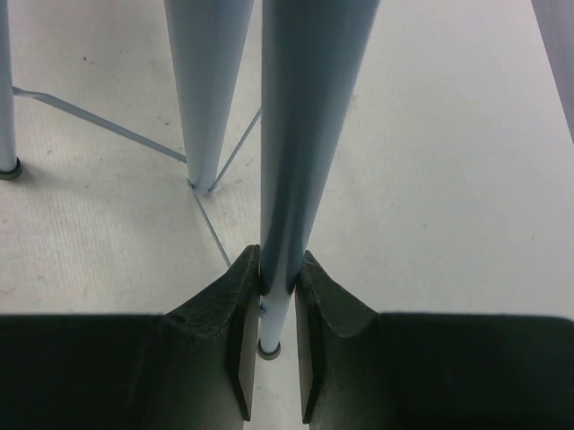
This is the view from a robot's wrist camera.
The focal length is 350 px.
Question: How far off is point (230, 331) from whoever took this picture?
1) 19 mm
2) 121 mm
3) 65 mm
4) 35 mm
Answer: 3

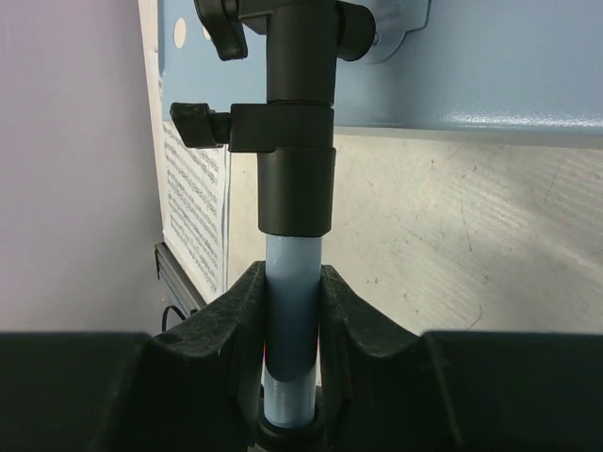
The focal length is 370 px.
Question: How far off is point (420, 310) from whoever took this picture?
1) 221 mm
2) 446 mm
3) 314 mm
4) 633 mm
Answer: 1

